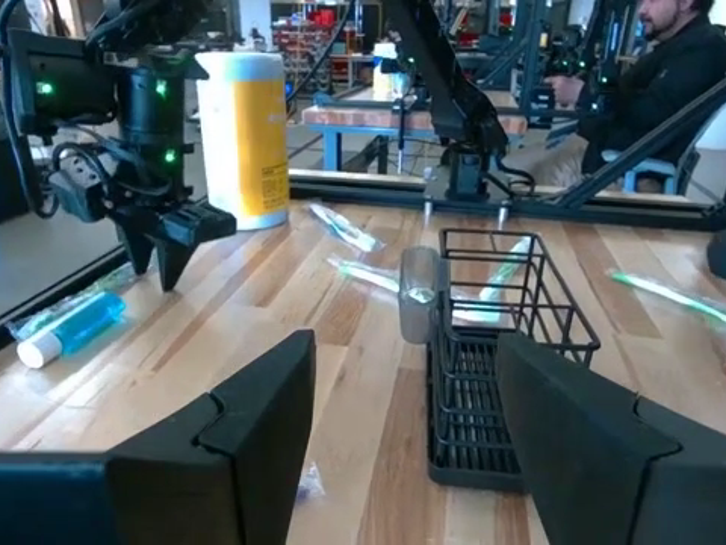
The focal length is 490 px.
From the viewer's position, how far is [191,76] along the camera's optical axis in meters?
0.432

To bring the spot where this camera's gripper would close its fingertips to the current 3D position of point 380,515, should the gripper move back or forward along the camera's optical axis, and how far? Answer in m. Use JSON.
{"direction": "forward", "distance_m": 0.148}

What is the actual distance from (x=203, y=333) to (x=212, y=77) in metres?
0.326

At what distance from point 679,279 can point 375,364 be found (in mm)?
359

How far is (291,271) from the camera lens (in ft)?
1.719

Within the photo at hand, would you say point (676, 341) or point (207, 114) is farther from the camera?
point (207, 114)

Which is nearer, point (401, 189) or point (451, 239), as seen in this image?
point (451, 239)

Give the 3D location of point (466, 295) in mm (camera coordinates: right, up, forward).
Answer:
(100, -23, 475)

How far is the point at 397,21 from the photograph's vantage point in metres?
0.573

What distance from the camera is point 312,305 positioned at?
18.06 inches

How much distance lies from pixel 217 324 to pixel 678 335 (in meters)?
0.395

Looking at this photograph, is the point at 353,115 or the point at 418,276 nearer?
the point at 418,276

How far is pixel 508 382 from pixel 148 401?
1.006 ft

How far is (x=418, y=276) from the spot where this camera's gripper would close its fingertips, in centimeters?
20.5

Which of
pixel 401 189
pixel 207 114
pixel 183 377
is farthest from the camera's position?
pixel 401 189

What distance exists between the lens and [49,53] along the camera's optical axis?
35.9 centimetres

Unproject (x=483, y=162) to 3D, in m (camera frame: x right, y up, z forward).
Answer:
(0.174, 0.159, 0.711)

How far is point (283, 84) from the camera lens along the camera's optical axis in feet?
2.047

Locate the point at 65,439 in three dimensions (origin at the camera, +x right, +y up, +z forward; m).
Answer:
(-0.188, -0.106, 0.306)

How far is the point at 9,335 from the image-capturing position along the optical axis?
1.322ft

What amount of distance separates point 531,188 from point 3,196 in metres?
3.499

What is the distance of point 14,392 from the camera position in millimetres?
345

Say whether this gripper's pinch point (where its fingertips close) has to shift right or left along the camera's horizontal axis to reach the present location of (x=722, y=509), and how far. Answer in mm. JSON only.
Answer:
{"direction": "right", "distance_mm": 26}

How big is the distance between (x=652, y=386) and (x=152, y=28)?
0.468 meters

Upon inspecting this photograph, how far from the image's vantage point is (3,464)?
35mm

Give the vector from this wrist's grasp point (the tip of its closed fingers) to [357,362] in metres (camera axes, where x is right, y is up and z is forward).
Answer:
(-0.014, -0.049, 0.268)

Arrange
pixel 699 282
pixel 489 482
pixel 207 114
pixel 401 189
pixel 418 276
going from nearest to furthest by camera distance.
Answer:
1. pixel 489 482
2. pixel 418 276
3. pixel 699 282
4. pixel 207 114
5. pixel 401 189
